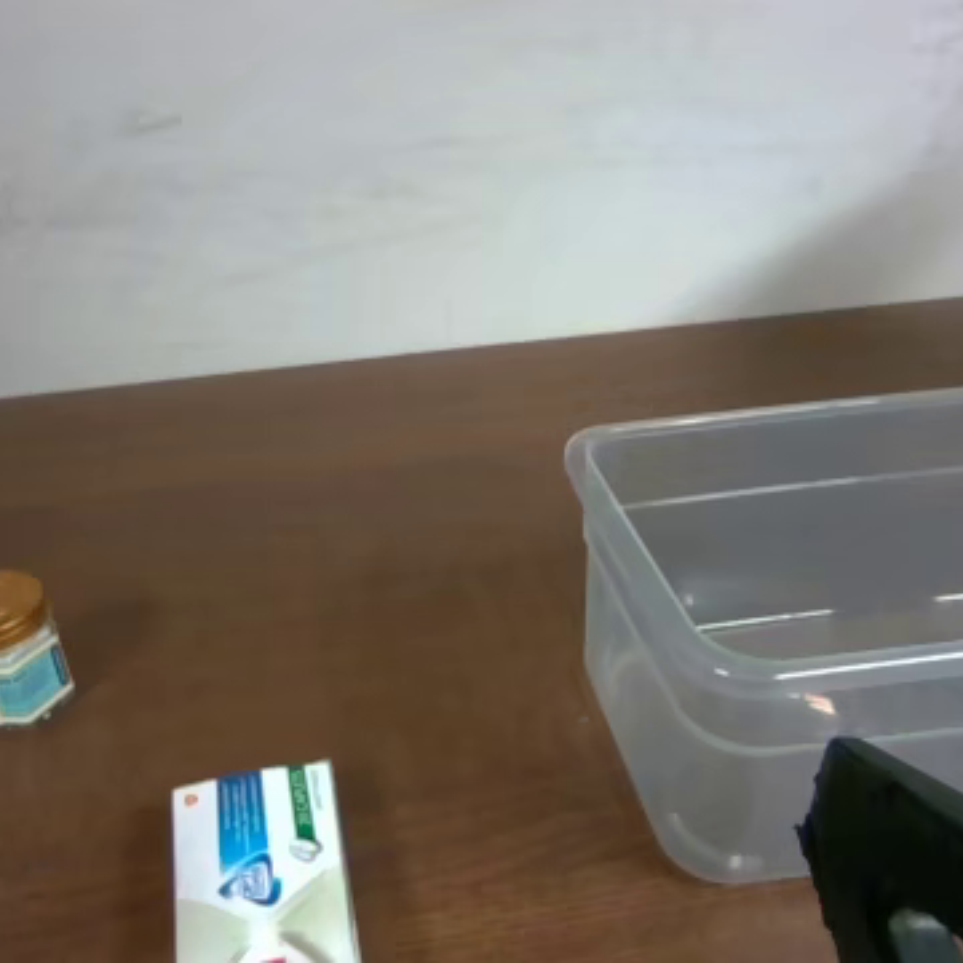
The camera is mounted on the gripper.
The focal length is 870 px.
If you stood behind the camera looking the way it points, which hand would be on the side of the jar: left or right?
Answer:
Left
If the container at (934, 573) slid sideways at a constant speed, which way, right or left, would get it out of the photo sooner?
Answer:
Right
